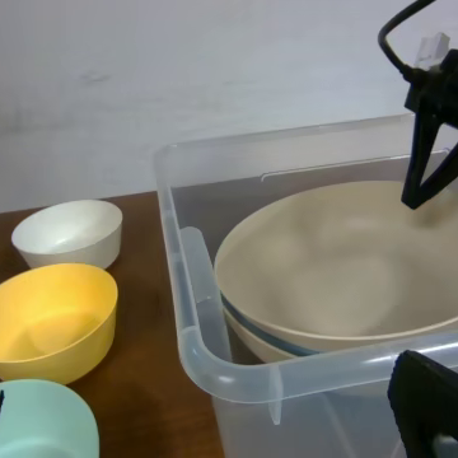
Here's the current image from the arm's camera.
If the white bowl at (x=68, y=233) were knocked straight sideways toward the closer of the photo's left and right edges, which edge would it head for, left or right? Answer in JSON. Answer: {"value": "left"}
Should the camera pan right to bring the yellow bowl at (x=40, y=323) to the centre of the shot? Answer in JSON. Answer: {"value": "no"}
